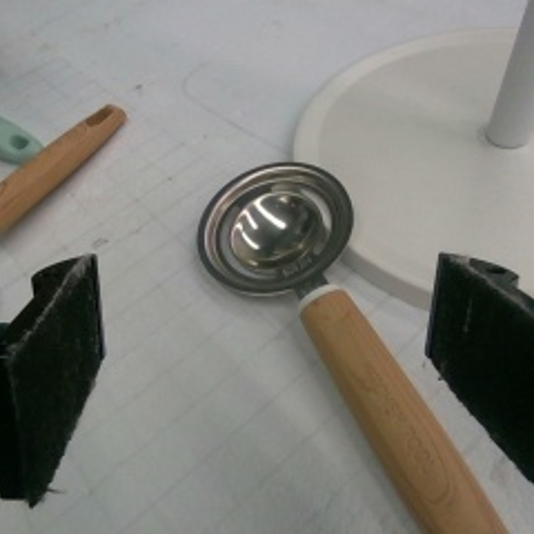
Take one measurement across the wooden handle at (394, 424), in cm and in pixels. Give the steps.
True size ≈ 2.3 cm
Endpoints: (367, 442), (425, 405)
Size in pixels = √((425 - 367)² + (442 - 405)²) = 69 px
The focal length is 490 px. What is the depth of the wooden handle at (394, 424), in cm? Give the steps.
Depth = focal length × true size / size in pixels = 490 × 2.3 / 69 = 16.3 cm
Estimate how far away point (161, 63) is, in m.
0.36
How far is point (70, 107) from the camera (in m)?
0.34
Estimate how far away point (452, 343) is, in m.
0.10
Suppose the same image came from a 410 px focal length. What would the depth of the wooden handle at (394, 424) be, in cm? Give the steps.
Depth = focal length × true size / size in pixels = 410 × 2.3 / 69 = 13.7 cm
